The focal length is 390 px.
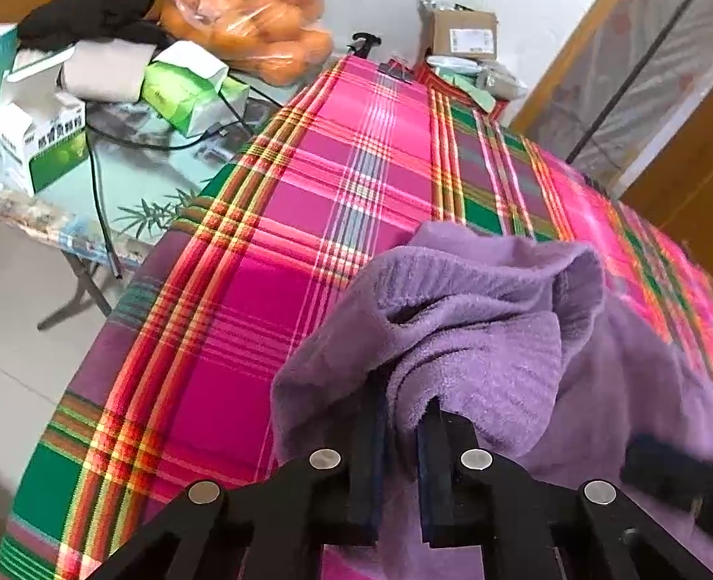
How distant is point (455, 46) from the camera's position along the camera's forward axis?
3.175 feet

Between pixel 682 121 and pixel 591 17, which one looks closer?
pixel 591 17

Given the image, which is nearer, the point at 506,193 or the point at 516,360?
the point at 516,360

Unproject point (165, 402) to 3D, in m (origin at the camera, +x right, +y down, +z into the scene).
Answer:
(-0.083, 0.048, 0.151)

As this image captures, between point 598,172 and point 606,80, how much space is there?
1.635 feet

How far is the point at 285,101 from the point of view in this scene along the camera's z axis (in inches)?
22.21

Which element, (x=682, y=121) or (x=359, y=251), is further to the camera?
(x=682, y=121)

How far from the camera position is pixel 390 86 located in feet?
1.40

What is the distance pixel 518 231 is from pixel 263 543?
324 mm

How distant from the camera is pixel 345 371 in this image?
0.352 feet

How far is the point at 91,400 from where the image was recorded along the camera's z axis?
0.14m

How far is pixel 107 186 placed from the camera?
0.35 metres

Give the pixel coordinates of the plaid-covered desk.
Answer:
(294, 236)

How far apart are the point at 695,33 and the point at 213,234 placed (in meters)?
2.00

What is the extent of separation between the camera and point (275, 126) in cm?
29.0

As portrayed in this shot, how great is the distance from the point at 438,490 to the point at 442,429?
0.02 m

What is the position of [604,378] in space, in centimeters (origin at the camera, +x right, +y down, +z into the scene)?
(16.5, 6.2, 22.3)

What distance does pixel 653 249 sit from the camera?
1.501 ft
